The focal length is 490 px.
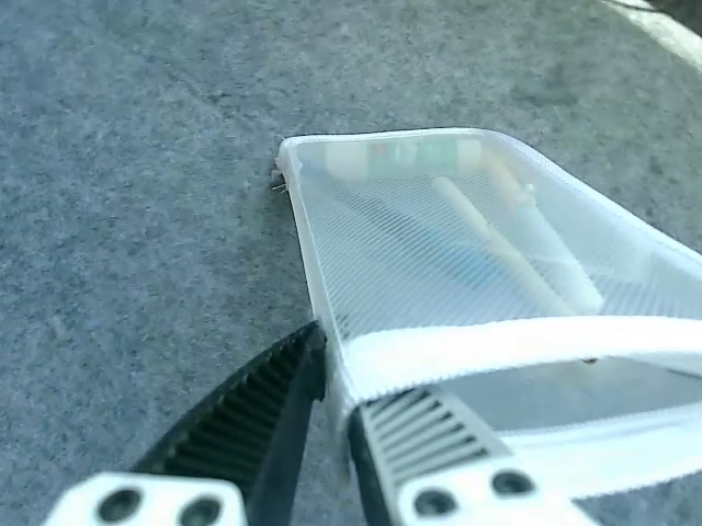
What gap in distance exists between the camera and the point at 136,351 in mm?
269

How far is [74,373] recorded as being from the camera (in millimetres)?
267

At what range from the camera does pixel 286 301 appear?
0.901 ft

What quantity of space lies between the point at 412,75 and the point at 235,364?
0.643ft

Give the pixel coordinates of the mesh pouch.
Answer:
[461,252]

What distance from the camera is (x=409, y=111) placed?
0.957 ft

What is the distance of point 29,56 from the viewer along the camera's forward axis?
11.44 inches

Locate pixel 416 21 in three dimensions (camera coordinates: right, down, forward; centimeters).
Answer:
(4.1, -14.6, 30.0)

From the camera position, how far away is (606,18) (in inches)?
11.99

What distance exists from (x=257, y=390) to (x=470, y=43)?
0.876 feet

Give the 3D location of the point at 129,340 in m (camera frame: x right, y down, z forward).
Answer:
(-0.119, 0.042, 0.270)

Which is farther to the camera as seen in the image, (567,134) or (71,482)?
(567,134)

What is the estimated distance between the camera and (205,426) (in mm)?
94

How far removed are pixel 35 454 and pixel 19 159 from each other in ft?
0.533

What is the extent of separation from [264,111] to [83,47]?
0.113 metres

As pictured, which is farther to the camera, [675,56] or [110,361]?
[675,56]

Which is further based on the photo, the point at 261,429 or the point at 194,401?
the point at 194,401

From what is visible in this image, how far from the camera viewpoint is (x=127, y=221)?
0.914ft
